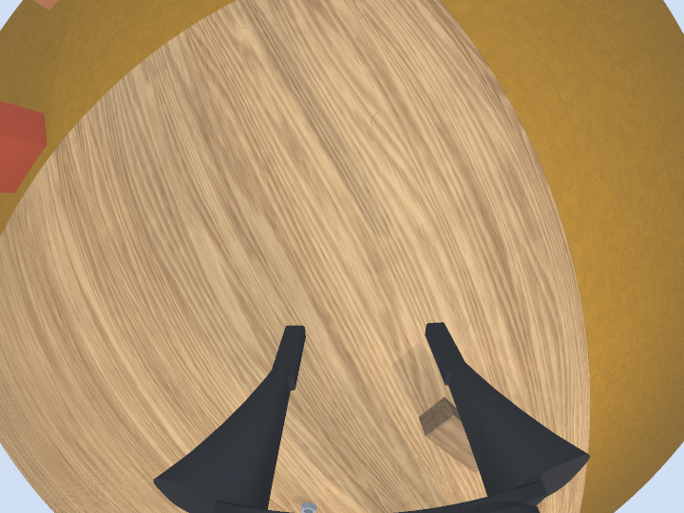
- Could you work out the distance between the block at (448, 432) and the nut at (308, 507)?
- 15.0 centimeters
- From the camera's point of view, which is nearer: the nut at (308, 507) or the surface at (418, 139)?
- The surface at (418, 139)
- quick q: the surface at (579, 166) farther from cam than the block at (448, 432)?
- Yes
- Can you estimate how far the surface at (593, 208) is from the surface at (546, 100)?
- 56.9 centimeters
